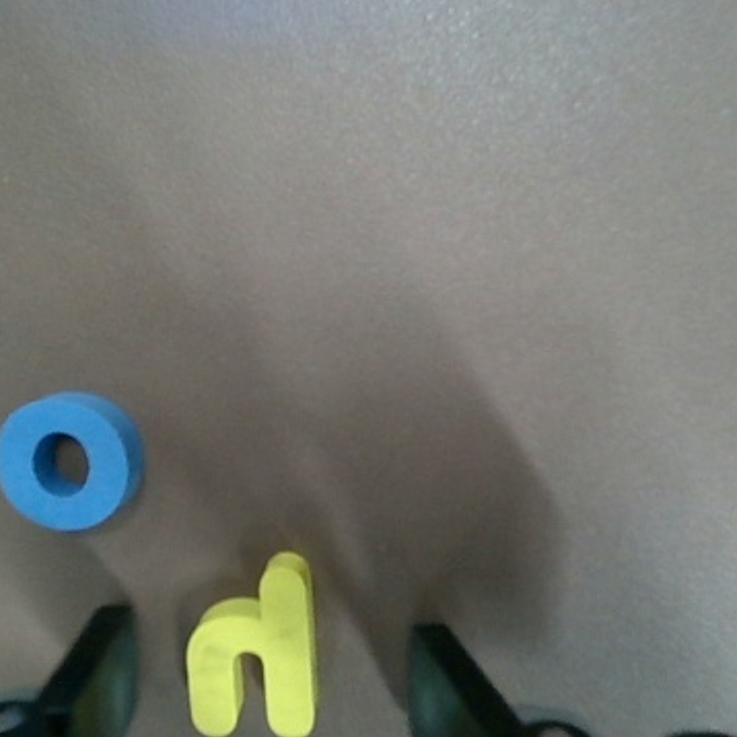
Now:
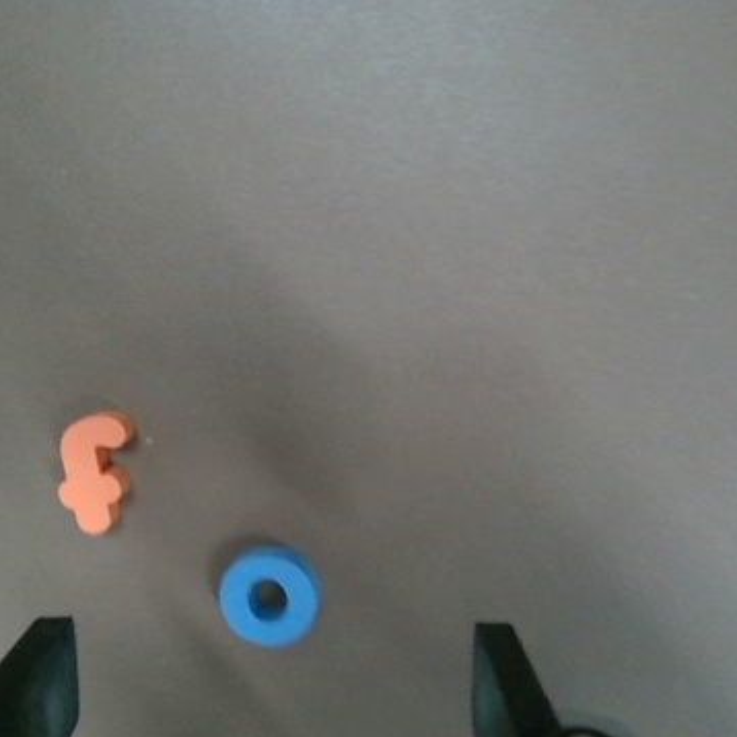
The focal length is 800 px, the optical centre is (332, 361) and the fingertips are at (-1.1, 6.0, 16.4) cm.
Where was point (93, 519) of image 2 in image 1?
out of view
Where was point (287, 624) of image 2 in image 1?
[83, 502]
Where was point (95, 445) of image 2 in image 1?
out of view
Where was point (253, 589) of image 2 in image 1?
[44, 444]
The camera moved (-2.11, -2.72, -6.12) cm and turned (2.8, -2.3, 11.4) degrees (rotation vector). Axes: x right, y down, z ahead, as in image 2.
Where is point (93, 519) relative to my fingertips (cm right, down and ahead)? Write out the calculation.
In image 1: out of view, so can't triangulate
Estimated depth ≈ 20.5 cm
Right of the camera = (x − centre x) × depth ÷ focal length = (93 − 332) × 20.5 ÷ 800 = -6.1 cm
Down from the camera = (y − centre y) × depth ÷ focal length = (519 − 361) × 20.5 ÷ 800 = 4.0 cm
From the fingertips = (right, down, depth) − fingertips = (-6.1, 4.0, 20.5) − (-1.1, 6.0, 16.4) = (-5.0, -2.0, 4.1) cm
If I closed now, would that point be between the fingertips? no
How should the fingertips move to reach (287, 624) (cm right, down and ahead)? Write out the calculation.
In image 1: (83, 502)
Lens distortion: small
Without the rotation = (83, 502) rotated by (-2.8, 2.3, -11.4) degrees = (152, 584)
Parallax in x = 152 − 287 = -135 px
Pixels from centre = 152 − 332 = -180 px
Depth = (focal length × move right − pixels from centre × move ahead) ÷ parallax = (800 × (-2.11) − (-180) × (-6.12)) ÷ (-135) = (-1688 − 1101.6) ÷ (-135) = -2789.6 ÷ (-135) = 20.7 cm
Right of the camera = (x − centre x) × depth ÷ focal length = (287 − 332) × 20.7 ÷ 800 = -1.2 cm
Down from the camera = (y − centre y) × depth ÷ focal length = (624 − 361) × 20.7 ÷ 800 = 6.8 cm
From the fingertips = (right, down, depth) − fingertips = (-1.2, 6.8, 20.7) − (-1.1, 6.0, 16.4) = (-0.1, 0.8, 4.3) cm
If I closed now, would that point be between the fingertips? no
